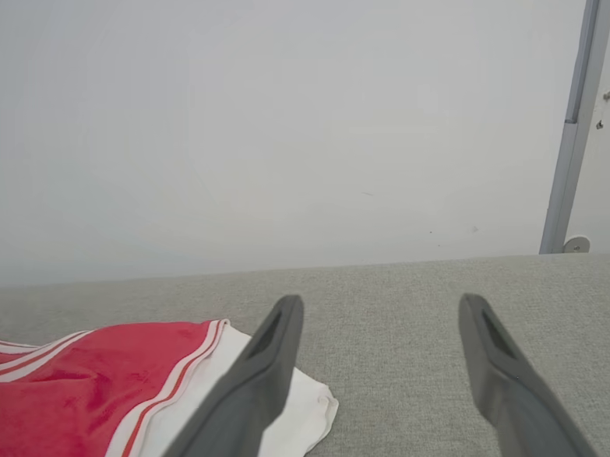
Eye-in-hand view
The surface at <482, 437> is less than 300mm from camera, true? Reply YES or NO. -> YES
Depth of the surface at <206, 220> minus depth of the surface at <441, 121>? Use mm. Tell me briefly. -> Looks like 108mm.
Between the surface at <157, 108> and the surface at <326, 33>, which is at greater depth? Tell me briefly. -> The surface at <157, 108>.
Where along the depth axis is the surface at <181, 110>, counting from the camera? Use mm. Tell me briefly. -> I'd say 493mm.
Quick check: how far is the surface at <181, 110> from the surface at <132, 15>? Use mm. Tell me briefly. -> It's about 106mm.
